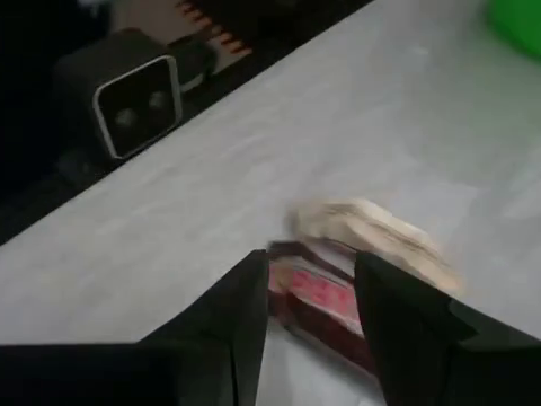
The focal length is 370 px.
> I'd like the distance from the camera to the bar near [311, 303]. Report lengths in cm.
13.8 cm.
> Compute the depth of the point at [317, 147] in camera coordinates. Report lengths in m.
0.208 m.
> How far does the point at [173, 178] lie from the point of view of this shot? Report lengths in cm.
18.0 cm.
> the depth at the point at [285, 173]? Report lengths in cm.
19.5 cm.
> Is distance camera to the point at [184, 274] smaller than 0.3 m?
Yes.
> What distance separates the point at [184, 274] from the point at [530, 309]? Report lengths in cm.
17.1 cm.
